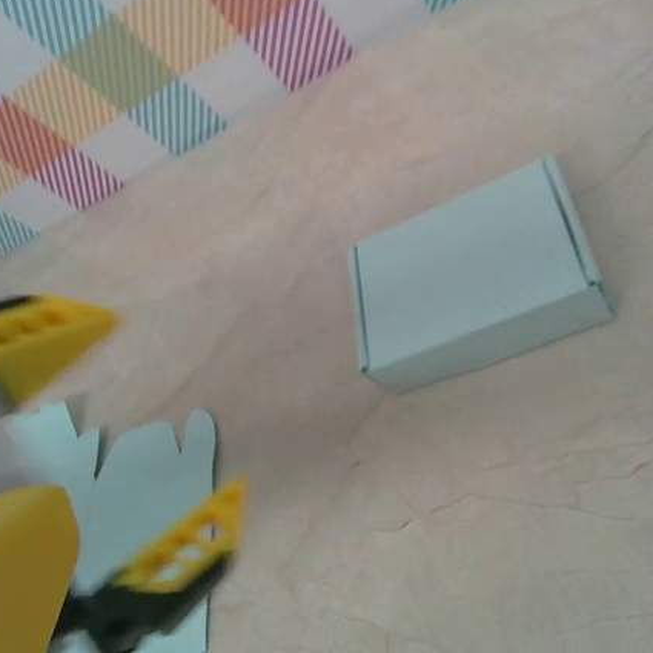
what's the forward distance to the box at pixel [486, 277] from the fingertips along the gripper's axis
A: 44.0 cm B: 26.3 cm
B
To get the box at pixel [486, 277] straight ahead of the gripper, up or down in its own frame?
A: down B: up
A
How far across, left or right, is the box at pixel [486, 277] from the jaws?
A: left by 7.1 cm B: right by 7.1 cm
B
